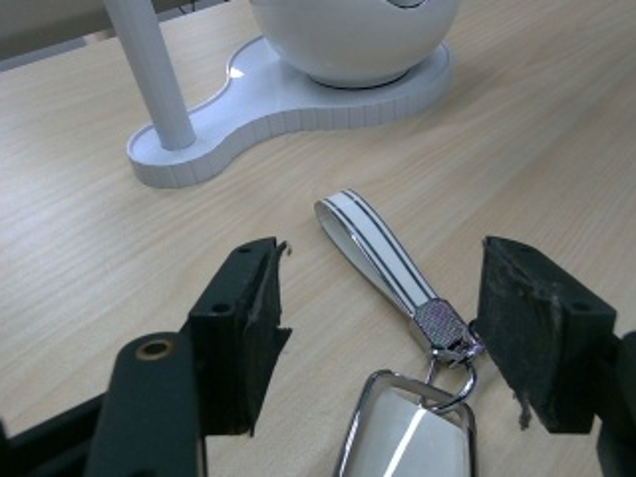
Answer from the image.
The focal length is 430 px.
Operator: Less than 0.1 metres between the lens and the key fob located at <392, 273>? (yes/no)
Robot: No.
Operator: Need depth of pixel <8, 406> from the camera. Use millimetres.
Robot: 160 millimetres from the camera.
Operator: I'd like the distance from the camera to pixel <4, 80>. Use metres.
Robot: Somewhere near 0.382 metres.
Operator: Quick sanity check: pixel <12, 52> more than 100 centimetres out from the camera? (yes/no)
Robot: Yes.
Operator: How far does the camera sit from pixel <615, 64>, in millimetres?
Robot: Approximately 320 millimetres.
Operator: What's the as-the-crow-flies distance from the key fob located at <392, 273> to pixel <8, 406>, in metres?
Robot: Best guess: 0.147 metres.
